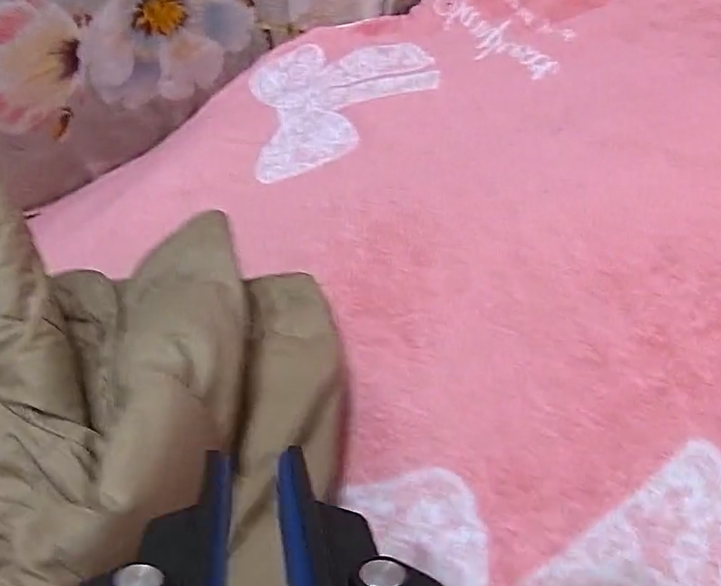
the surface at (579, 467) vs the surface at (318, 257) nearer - The surface at (579, 467)
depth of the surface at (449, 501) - 24.2 centimeters
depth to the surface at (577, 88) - 43.8 centimeters
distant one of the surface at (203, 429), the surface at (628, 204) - The surface at (628, 204)
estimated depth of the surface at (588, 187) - 35.3 centimeters
